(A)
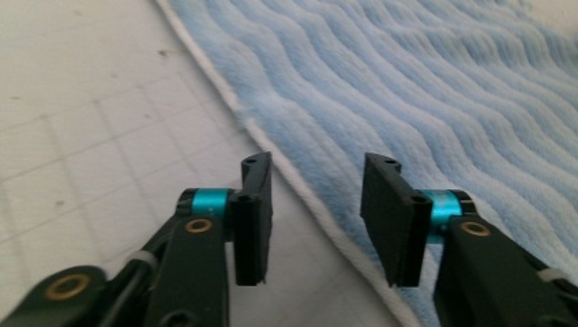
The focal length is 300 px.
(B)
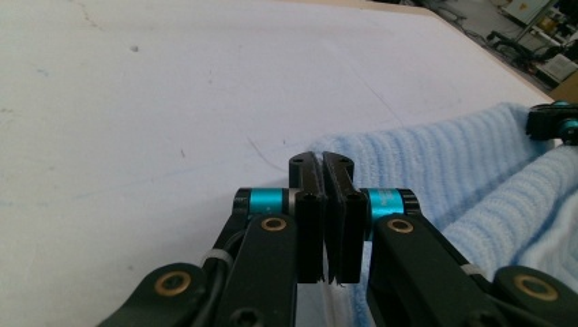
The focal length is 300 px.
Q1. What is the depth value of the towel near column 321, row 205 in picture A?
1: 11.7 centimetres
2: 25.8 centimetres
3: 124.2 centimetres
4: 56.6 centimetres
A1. 1: 11.7 centimetres

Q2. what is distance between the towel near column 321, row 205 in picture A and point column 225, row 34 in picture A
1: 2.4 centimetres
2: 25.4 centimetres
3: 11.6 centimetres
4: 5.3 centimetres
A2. 3: 11.6 centimetres

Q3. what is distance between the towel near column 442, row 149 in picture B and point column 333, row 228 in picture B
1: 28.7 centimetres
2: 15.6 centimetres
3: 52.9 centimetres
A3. 2: 15.6 centimetres

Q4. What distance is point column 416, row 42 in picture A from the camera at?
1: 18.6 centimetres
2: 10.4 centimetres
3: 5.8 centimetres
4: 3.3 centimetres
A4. 1: 18.6 centimetres

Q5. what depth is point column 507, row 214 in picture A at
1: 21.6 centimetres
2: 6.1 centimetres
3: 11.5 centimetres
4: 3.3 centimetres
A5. 3: 11.5 centimetres

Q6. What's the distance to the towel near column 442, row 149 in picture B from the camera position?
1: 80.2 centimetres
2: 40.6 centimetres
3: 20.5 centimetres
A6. 3: 20.5 centimetres

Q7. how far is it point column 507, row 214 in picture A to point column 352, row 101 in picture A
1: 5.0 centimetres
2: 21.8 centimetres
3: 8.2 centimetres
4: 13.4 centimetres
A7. 3: 8.2 centimetres

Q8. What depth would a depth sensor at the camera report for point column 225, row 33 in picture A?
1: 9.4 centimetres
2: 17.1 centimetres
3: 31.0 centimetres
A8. 2: 17.1 centimetres

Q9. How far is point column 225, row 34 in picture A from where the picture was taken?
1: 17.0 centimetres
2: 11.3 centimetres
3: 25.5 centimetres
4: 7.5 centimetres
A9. 1: 17.0 centimetres

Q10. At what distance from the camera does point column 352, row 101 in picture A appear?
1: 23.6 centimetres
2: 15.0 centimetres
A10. 2: 15.0 centimetres

